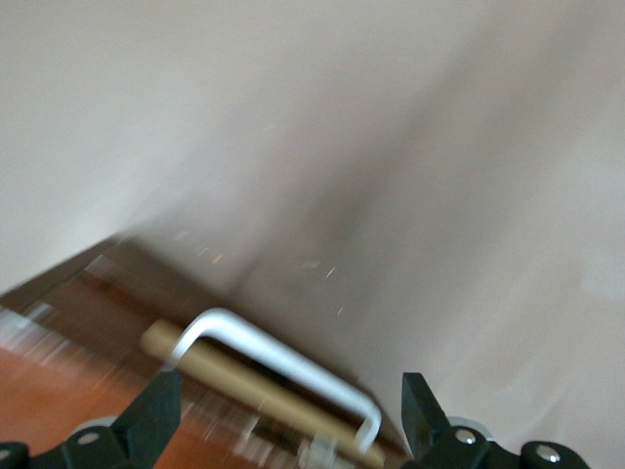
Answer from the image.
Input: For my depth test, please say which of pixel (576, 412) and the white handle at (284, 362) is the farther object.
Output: pixel (576, 412)
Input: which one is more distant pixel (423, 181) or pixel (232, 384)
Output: pixel (423, 181)
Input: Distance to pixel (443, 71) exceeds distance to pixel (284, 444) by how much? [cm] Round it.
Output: 19
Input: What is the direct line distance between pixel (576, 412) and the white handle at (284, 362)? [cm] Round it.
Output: 52
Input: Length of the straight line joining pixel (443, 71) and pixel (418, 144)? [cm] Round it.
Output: 8
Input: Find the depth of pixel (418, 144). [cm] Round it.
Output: 43
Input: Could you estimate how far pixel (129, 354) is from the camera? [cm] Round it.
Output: 21
